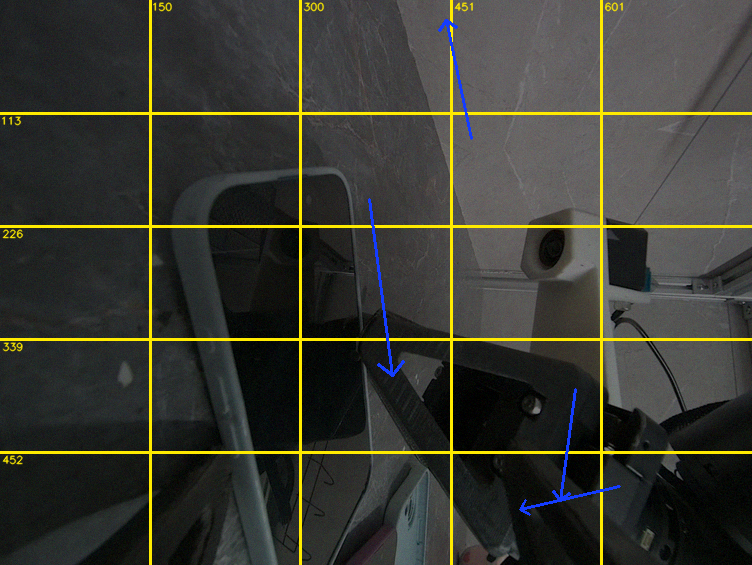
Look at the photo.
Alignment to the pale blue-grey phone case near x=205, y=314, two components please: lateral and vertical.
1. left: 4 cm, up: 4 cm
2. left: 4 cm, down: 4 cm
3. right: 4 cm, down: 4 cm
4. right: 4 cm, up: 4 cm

1. left: 4 cm, up: 4 cm

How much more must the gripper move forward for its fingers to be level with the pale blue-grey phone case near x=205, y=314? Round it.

1 cm.

